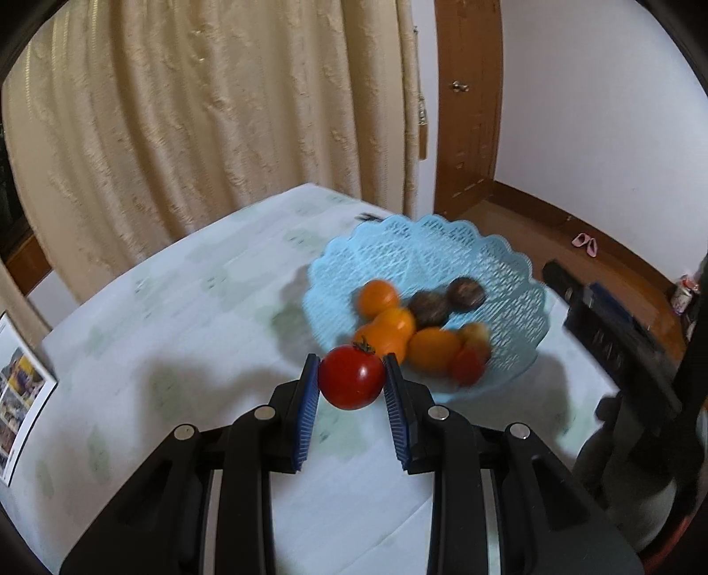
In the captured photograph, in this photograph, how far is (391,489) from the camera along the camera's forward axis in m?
0.153

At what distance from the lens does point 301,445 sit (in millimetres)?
72

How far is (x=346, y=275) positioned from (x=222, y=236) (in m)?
0.257

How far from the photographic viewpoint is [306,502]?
0.148m

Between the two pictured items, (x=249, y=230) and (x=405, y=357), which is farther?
(x=249, y=230)

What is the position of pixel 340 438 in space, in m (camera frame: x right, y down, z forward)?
(-0.008, 0.111, 0.185)

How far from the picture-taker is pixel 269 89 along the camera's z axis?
559 millimetres

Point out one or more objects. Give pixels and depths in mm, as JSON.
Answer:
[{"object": "worktop", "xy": [177, 318], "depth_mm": 286}, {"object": "red tomato", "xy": [352, 376], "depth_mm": 108}, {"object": "blue basket", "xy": [509, 283], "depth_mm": 243}]

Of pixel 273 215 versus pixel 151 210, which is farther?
pixel 151 210

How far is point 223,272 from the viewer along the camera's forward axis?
34.4cm

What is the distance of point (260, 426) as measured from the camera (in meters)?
0.070

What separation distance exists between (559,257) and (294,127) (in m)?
1.869

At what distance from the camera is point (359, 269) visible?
0.944 feet

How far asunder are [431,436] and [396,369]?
0.038 m

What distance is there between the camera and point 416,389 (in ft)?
0.308

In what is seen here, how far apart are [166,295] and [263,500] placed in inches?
14.40

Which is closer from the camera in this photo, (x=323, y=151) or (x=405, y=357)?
(x=405, y=357)

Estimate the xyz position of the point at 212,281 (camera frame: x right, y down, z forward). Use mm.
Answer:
(-186, -13, 331)
